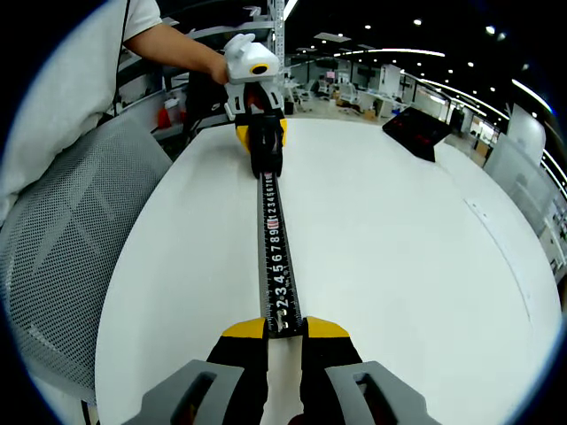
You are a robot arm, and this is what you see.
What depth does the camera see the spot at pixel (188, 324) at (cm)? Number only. 11.8
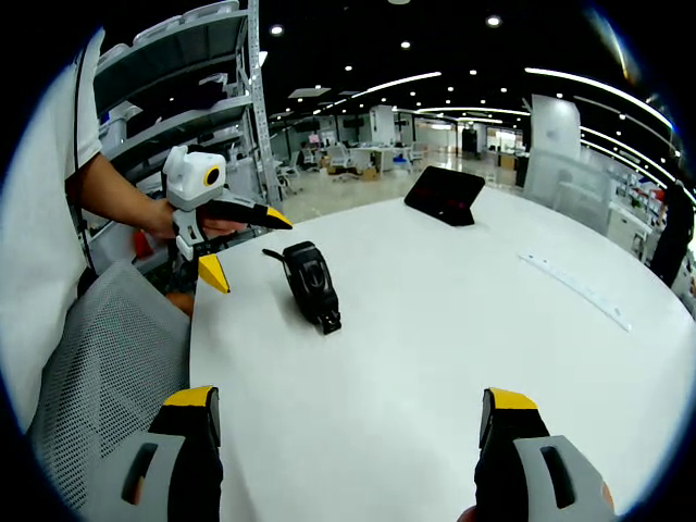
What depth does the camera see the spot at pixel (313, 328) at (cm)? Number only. 27.5
